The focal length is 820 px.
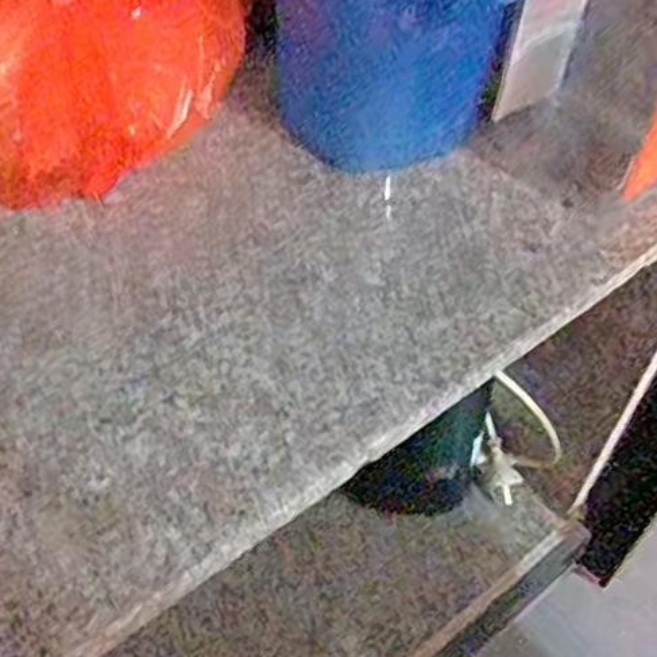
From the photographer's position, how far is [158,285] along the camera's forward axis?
0.404m

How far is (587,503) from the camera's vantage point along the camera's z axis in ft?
2.481

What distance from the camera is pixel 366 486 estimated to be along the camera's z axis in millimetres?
713

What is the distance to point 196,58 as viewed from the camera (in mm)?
431

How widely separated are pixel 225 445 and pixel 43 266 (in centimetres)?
14.4

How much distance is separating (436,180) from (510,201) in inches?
1.71

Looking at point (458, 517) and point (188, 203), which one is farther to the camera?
point (458, 517)

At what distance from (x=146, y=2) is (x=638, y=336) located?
1.308 ft

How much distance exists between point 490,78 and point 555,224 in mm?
91

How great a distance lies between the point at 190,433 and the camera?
1.119 ft

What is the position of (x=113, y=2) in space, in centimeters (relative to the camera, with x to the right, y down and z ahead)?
(-10.6, -15.9, 42.5)

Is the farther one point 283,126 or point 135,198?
point 283,126

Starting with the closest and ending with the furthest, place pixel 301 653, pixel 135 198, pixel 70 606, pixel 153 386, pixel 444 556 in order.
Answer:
1. pixel 70 606
2. pixel 153 386
3. pixel 135 198
4. pixel 301 653
5. pixel 444 556

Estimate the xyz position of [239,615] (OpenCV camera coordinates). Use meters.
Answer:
(-0.074, 0.238, 0.657)

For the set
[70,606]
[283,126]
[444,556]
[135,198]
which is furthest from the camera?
[444,556]

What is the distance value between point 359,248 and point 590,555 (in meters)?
0.494

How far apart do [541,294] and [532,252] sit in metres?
0.031

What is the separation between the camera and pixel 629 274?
17.33 inches

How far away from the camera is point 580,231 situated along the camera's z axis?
1.496ft

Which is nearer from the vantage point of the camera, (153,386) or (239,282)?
(153,386)

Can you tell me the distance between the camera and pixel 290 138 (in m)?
0.498

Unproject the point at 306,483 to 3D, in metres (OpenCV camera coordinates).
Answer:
(-0.009, 0.063, 0.328)

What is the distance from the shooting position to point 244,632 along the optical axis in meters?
0.649
